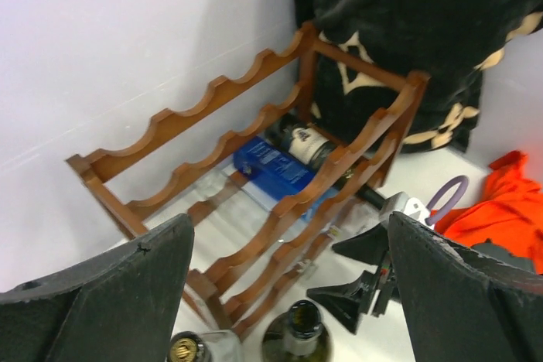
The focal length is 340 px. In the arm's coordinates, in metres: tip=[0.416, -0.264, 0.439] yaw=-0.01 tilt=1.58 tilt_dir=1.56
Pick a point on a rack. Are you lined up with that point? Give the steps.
Rack: pixel (98, 166)
Spot straight below the gripper: (289, 316)
Offset right in the picture: about -0.219 m
Offset up in the picture: about 0.173 m
Picture right, in the arm's axes = (cos(yaw), sin(yaw)) = (cos(-0.01), sin(-0.01)) = (1.000, -0.010)
Picture up, in the arm's axes = (-sin(yaw), cos(yaw)) = (0.010, 1.000)
Move = offset right * picture right + offset up * picture up = -0.219 * (1.000, -0.010) + 0.173 * (0.010, 1.000) = (-0.217, 0.175) m
Goal = tip + move = (0.416, -0.264) + (-0.217, 0.175) = (0.199, -0.089) m
Length of the move = sqrt((-0.217)^2 + 0.175^2) = 0.279 m
Lined up (within 0.02 m)? 0.279 >= 0.02, so no
